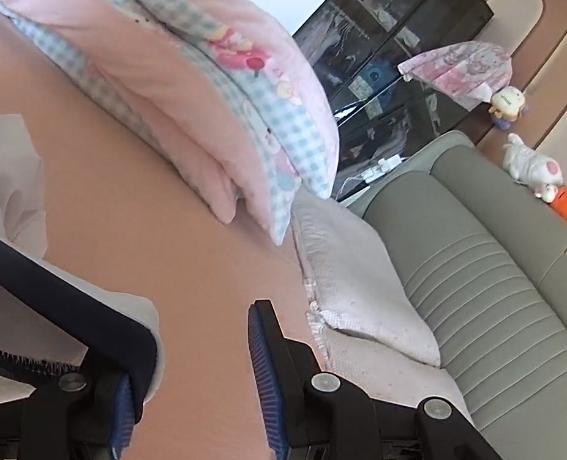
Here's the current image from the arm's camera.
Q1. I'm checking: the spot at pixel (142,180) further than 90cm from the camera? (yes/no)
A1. no

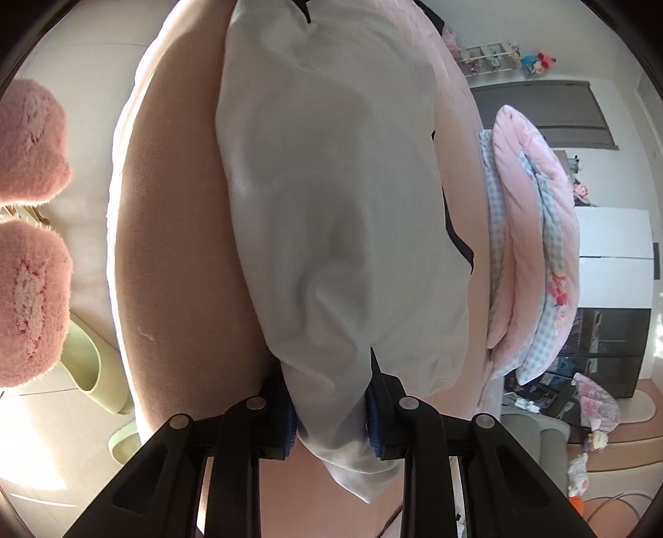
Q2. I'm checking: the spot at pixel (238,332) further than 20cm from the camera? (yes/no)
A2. no

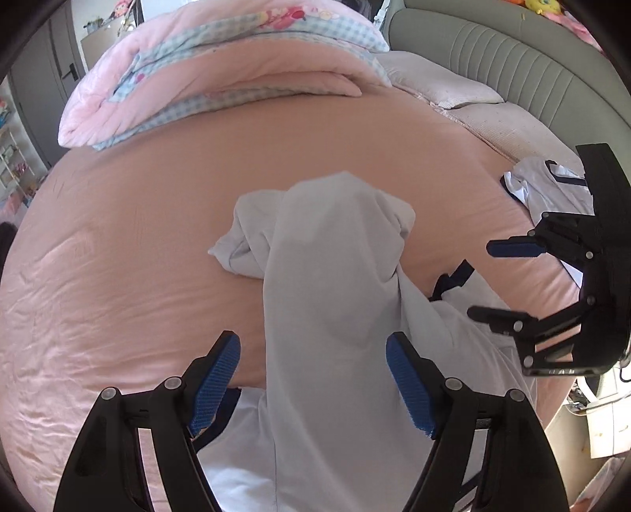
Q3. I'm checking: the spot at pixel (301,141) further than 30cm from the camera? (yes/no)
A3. yes

